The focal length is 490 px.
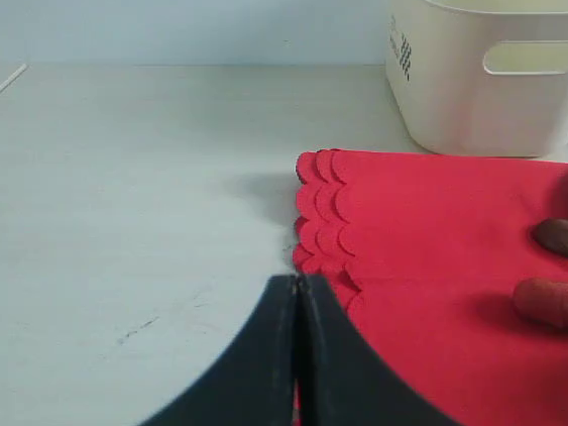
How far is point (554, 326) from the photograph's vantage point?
31.2 centimetres

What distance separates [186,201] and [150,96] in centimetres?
21.7

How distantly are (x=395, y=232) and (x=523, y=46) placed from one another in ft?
0.912

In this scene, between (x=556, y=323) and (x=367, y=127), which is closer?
(x=556, y=323)

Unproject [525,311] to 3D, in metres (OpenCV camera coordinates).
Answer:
(0.152, 0.062, 0.316)

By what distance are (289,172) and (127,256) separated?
164mm

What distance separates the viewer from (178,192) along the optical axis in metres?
0.442

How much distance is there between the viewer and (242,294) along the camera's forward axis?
0.351m

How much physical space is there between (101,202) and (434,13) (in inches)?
12.72

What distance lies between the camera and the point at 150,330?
0.330m

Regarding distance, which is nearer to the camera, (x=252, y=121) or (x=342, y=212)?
(x=342, y=212)

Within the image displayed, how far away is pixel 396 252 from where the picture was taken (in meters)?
0.369

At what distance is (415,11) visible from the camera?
0.437m

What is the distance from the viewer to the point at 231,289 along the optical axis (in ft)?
1.163

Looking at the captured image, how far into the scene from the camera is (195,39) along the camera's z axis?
2.094ft

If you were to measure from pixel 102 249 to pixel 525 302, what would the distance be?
30.0 cm

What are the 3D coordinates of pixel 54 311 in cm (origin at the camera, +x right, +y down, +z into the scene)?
(-15.2, 6.5, 34.3)

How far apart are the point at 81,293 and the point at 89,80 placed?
1.208 feet

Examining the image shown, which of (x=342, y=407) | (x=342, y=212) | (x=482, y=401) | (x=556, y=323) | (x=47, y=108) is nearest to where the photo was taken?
(x=342, y=407)

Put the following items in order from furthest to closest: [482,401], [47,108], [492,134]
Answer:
[47,108] > [492,134] > [482,401]

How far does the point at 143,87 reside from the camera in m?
0.610

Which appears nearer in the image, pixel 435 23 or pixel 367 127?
pixel 435 23

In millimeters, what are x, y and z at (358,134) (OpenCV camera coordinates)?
(78, -82, 514)
